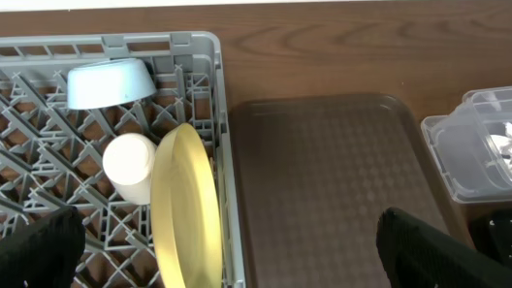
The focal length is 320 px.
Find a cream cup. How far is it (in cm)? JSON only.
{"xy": [130, 167], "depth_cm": 33.4}
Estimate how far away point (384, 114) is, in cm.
51.5
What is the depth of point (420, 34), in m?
0.618
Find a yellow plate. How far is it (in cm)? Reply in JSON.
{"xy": [186, 201], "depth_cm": 31.5}
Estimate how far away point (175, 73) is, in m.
0.509
